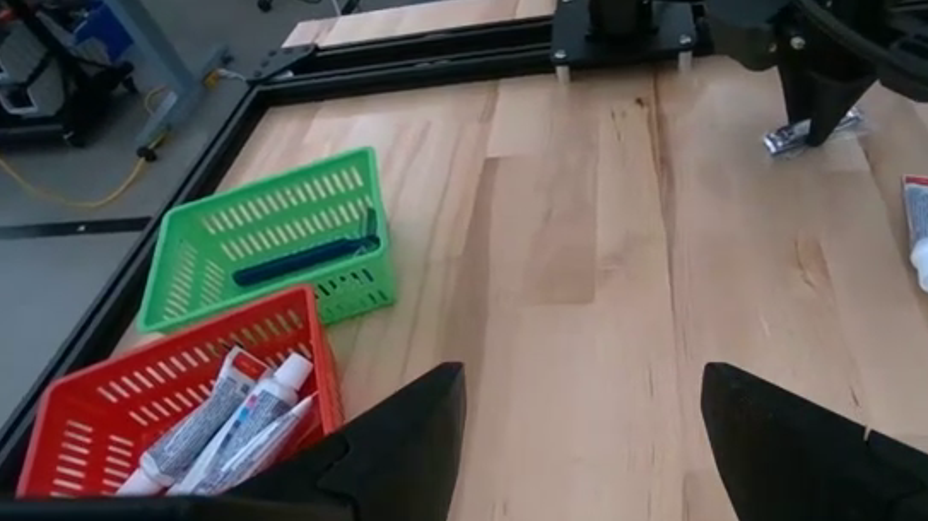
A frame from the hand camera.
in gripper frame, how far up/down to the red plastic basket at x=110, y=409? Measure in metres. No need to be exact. For the arm to point straight at the red plastic basket at x=110, y=409, its up/down shift in the end effector's frame is 0.12 metres down.
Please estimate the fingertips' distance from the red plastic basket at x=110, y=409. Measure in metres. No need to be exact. The red plastic basket at x=110, y=409 is 0.34 metres away.
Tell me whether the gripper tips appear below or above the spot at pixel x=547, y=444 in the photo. In the photo, the gripper tips are above the spot at pixel x=547, y=444.
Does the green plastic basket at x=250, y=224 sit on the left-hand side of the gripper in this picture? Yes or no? Yes
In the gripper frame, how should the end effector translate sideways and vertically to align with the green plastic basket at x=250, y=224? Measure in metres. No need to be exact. It's 0.22 metres left and 0.03 metres down in the gripper's frame.
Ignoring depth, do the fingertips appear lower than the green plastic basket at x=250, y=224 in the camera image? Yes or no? Yes.
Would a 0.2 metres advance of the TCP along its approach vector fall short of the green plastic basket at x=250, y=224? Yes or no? Yes
